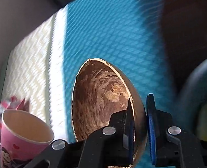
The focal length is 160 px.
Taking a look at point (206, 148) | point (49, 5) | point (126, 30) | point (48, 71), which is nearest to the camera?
point (206, 148)

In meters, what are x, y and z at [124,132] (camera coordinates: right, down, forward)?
(0.010, 0.026, 0.084)

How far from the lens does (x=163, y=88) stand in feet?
0.634

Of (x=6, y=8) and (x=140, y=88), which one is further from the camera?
(x=6, y=8)

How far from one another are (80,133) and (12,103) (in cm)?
27.5

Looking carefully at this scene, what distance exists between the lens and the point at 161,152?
0.068 m

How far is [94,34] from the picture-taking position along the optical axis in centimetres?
30.5

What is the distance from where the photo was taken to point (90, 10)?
0.345 metres

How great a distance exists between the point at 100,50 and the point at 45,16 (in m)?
0.928

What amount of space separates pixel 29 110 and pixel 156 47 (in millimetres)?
318

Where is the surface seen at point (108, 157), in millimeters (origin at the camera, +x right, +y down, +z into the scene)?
(1, 35, 71)

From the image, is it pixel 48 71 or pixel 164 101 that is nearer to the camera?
pixel 164 101

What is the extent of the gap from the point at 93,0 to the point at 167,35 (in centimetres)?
62.7

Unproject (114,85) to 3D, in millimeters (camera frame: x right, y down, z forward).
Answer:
(10, 1, 150)

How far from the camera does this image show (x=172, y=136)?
7.2 cm

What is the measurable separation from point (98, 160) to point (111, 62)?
0.205 meters

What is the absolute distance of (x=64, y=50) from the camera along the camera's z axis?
344 mm

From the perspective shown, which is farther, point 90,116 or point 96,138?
point 90,116

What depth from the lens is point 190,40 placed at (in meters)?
0.747

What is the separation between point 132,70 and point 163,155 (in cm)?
17.3

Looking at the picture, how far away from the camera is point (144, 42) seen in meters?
0.229

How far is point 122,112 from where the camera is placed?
0.333 ft

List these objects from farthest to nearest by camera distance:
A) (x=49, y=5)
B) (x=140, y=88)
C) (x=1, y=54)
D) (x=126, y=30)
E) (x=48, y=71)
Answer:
(x=49, y=5) > (x=1, y=54) > (x=48, y=71) > (x=126, y=30) > (x=140, y=88)
